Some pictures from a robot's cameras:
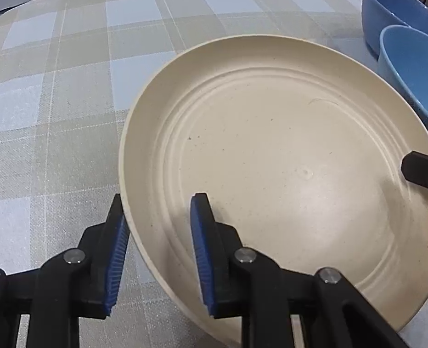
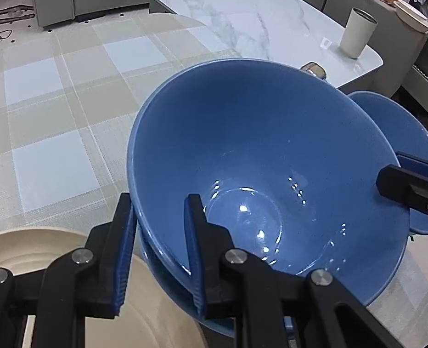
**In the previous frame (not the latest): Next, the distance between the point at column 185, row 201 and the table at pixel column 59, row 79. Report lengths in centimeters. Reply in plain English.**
My estimate is 22.3 centimetres.

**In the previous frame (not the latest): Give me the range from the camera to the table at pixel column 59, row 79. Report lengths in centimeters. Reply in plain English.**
The table at pixel column 59, row 79 sits about 27.0 centimetres away.

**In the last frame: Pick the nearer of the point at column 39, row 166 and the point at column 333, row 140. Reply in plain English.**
That's the point at column 333, row 140.

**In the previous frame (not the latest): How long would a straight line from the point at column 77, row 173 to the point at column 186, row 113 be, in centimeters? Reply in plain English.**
Just about 10.7 centimetres.

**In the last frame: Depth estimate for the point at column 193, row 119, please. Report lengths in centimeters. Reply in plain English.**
It's roughly 19.6 centimetres from the lens.

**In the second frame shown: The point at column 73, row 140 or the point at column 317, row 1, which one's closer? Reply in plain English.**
That's the point at column 73, row 140.

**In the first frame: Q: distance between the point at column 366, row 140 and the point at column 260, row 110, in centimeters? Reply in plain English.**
Just about 9.5 centimetres.

